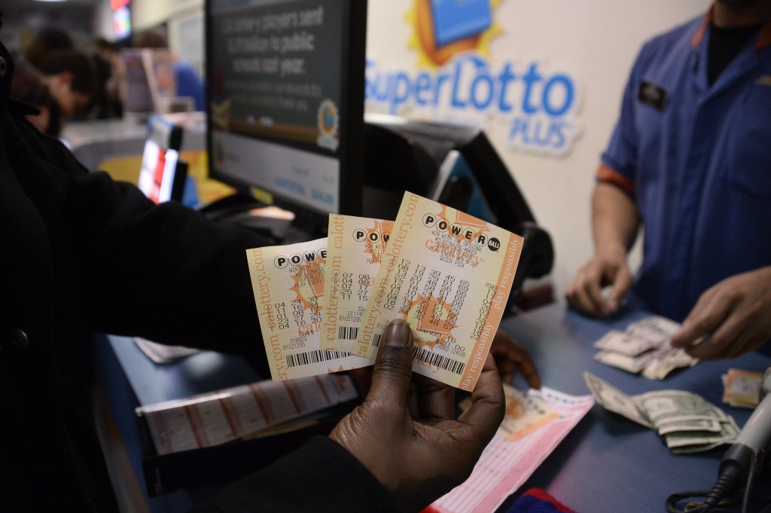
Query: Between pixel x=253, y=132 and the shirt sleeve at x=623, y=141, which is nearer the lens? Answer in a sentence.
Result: Measured from the camera, the closer of the shirt sleeve at x=623, y=141 and pixel x=253, y=132 is pixel x=253, y=132.
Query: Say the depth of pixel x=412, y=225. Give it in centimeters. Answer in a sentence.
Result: From the lens, pixel x=412, y=225 is about 46.2cm away.
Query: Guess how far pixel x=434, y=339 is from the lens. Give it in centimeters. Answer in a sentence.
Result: Pixel x=434, y=339 sits 48.0cm from the camera.
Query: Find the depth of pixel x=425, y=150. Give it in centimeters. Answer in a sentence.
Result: Measured from the camera, pixel x=425, y=150 is 81.1cm away.
